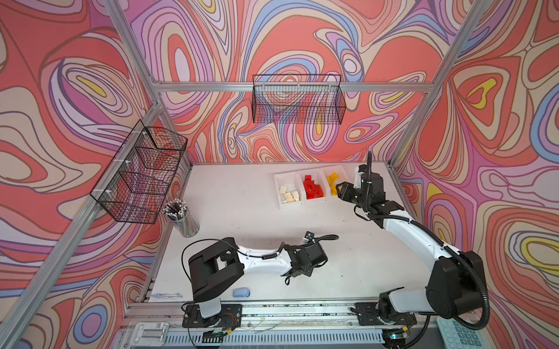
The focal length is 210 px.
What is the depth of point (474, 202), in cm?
73.8
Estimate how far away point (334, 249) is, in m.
0.94
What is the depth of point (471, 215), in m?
0.75
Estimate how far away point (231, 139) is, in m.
1.17
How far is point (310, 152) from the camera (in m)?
1.25
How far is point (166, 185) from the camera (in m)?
0.74
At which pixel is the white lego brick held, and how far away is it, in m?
(289, 198), 1.064 m
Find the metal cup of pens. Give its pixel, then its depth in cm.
(176, 210), 85.2 cm
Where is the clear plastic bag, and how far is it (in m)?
(175, 296), 0.783 m
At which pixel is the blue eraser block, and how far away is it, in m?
(237, 293), 0.783 m
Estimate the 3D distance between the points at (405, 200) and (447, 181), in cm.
28.3
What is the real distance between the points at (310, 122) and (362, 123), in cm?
27.0
